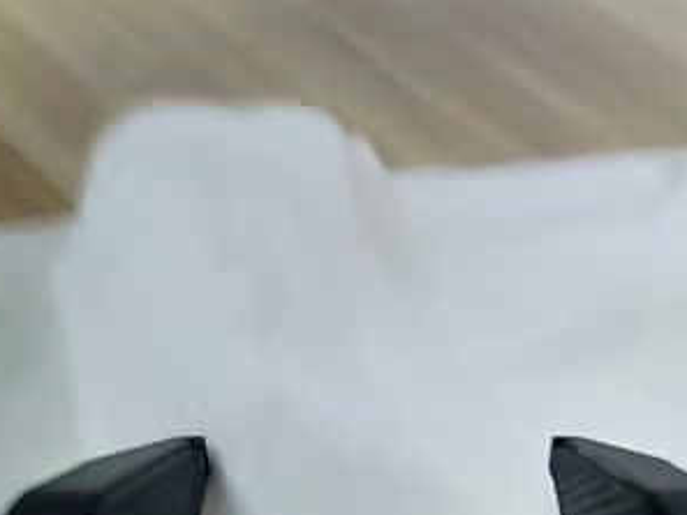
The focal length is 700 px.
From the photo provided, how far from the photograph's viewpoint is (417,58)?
234 mm

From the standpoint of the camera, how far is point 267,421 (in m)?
0.108

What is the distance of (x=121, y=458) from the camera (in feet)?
0.273

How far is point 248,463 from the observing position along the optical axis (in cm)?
10.3
